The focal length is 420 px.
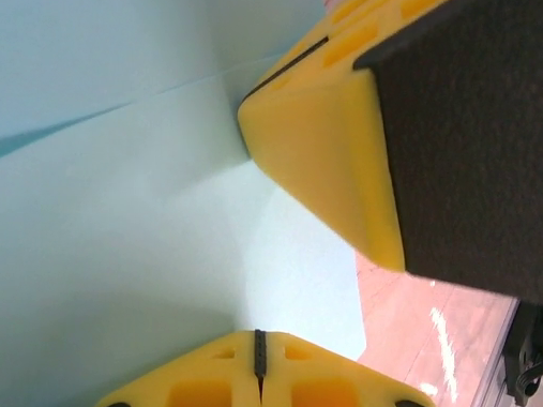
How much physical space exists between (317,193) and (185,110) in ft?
0.094

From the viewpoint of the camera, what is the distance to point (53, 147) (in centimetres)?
6.0

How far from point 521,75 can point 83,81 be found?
0.058 metres

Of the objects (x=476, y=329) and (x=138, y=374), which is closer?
(x=138, y=374)

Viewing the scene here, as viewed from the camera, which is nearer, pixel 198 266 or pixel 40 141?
pixel 40 141

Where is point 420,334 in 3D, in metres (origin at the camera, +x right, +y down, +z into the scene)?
(0.061, 0.054, 0.176)

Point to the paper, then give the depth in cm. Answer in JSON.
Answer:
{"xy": [114, 250], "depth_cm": 6.9}

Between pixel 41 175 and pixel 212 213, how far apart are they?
0.034 meters

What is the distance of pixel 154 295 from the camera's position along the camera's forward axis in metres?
0.077

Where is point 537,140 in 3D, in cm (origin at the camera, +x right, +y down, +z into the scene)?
(3.1, -0.7, 4.9)

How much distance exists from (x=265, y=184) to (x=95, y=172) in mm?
40

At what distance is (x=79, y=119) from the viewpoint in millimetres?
63

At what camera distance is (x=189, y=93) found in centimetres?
7.7

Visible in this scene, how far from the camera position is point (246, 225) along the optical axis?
92 mm

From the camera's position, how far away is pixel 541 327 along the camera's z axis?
0.326 m

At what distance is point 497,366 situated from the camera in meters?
0.284

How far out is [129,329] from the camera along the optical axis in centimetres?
7.3
